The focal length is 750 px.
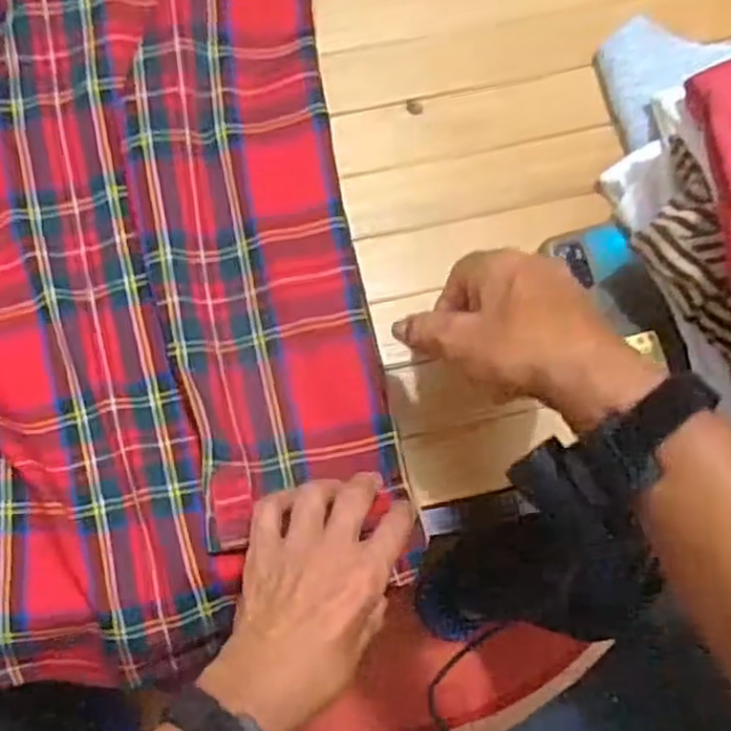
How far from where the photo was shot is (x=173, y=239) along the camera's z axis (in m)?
0.528

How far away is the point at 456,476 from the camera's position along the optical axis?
1.840 feet

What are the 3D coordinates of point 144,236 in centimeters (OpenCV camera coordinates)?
(-15.7, -8.6, 53.2)

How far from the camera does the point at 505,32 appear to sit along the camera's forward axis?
685 mm

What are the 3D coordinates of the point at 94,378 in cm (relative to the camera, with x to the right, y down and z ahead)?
(-18.7, 1.1, 50.0)

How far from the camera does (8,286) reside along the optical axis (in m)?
0.523

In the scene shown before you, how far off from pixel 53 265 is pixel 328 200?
19.7cm

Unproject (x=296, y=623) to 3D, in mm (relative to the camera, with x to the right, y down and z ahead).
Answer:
(-40, 147, 406)

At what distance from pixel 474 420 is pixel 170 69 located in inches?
12.96

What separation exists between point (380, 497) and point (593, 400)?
7.02 inches

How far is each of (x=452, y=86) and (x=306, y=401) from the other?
1.068 feet

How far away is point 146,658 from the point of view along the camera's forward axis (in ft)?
1.527

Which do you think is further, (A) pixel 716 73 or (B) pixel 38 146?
(B) pixel 38 146

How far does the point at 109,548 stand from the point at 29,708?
12.3cm

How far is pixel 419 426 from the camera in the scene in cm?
54.6

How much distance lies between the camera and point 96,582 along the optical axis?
0.459 meters

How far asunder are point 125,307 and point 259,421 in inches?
4.92

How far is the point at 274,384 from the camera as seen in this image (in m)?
0.517

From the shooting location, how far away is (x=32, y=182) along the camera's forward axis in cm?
54.9

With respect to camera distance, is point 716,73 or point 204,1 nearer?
point 716,73
